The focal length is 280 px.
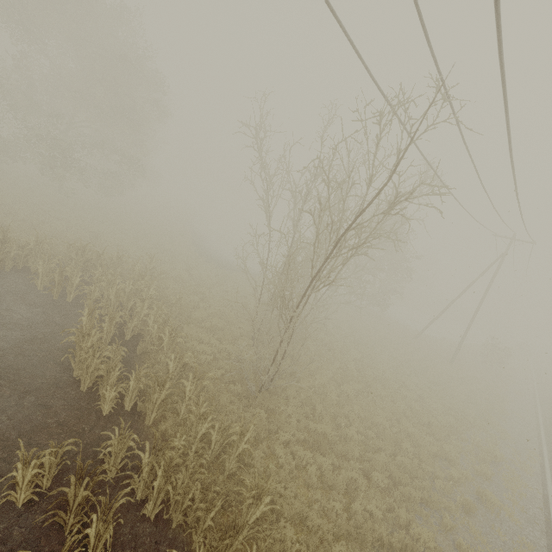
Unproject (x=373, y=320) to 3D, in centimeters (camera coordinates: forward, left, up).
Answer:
(2812, -998, -453)

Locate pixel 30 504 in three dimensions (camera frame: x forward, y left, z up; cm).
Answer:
(552, 491, -458)

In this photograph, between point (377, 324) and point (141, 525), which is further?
point (377, 324)

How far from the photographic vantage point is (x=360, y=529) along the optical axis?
287 inches

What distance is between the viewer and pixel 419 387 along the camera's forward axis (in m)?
17.2

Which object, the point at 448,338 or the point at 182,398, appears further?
the point at 448,338

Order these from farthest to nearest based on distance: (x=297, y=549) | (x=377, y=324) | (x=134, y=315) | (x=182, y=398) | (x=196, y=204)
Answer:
(x=196, y=204) → (x=377, y=324) → (x=134, y=315) → (x=182, y=398) → (x=297, y=549)

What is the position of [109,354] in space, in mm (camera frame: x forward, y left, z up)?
(8820, 5334, -2522)

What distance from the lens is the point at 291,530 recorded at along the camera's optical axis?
253 inches

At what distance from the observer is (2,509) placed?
5316 mm

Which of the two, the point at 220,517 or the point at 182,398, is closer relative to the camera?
the point at 220,517

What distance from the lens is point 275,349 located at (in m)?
15.3

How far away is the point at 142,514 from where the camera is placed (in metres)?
6.07

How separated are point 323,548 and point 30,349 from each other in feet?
33.6

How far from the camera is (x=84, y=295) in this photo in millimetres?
13219

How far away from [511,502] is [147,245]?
84.1 feet

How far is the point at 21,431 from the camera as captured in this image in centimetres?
670

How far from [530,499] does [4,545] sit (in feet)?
56.0

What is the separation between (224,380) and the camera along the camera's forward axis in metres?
10.9

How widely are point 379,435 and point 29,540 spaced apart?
35.6ft

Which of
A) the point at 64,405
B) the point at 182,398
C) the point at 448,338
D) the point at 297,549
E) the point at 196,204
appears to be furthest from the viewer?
the point at 196,204
